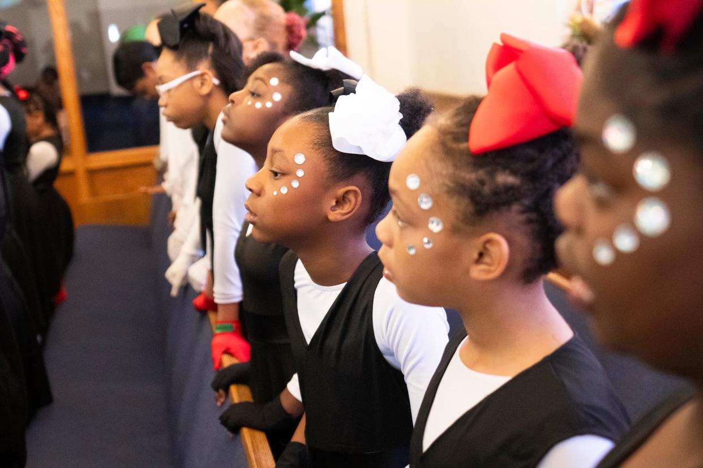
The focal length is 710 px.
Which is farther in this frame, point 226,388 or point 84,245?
point 84,245

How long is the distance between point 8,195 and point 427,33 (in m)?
2.76

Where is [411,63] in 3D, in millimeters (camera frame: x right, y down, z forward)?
(406, -1149, 4812)

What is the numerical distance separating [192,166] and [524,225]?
7.38 ft

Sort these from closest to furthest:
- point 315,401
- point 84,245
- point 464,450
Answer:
point 464,450
point 315,401
point 84,245

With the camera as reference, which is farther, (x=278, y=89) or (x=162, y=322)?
(x=162, y=322)

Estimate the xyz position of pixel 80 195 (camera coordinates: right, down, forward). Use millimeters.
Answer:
(-2013, -288, 5312)

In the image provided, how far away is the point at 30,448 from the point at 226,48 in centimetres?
152

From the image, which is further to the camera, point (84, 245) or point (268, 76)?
point (84, 245)

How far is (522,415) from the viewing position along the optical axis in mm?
777

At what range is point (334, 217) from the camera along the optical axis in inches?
46.8

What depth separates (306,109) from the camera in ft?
5.21

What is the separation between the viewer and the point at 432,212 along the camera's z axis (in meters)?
0.84

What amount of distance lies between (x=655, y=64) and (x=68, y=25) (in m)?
5.29

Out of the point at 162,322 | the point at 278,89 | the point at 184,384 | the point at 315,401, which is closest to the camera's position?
the point at 315,401

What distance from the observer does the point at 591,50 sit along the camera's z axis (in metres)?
0.50

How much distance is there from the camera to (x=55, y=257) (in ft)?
12.4

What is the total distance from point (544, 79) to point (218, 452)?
1187mm

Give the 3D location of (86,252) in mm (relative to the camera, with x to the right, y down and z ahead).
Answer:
(-1700, 118, 4590)

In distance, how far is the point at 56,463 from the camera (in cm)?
233

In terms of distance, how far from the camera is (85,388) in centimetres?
286

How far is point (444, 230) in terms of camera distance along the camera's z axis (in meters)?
0.83

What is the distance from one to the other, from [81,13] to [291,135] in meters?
4.47
